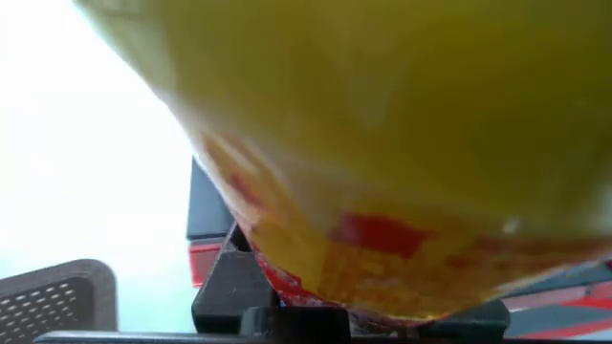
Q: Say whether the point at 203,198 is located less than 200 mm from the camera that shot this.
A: No
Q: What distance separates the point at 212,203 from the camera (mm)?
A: 295
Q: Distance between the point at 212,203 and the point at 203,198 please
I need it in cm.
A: 1.2
